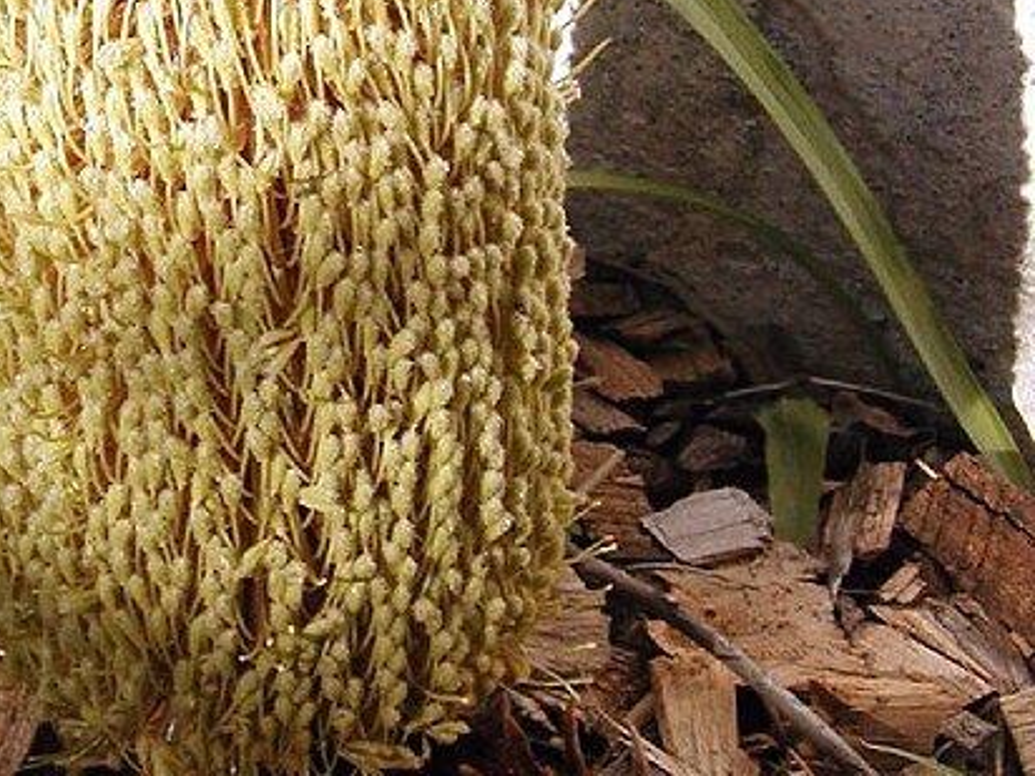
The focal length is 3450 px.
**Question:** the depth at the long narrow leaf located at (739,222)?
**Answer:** 0.498 metres or so.

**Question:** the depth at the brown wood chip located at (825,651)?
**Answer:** 0.455 metres or so.

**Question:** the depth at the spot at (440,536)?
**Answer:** 0.391 metres or so.

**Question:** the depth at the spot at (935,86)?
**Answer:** 0.473 metres or so.

